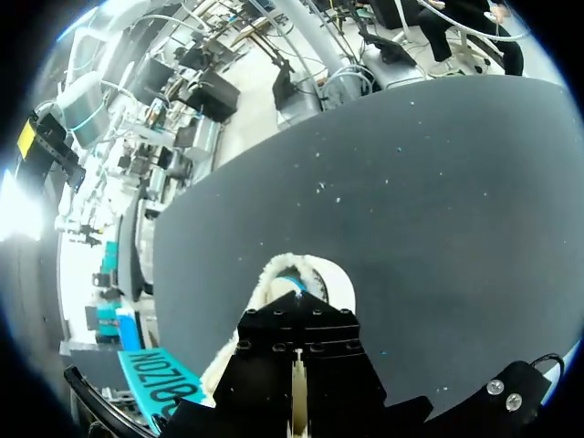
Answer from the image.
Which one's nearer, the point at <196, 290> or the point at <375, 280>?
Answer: the point at <375, 280>
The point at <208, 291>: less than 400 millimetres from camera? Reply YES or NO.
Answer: YES
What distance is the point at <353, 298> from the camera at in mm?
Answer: around 152 millimetres
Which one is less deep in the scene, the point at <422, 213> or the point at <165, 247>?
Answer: the point at <422, 213>
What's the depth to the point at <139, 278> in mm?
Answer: around 791 millimetres
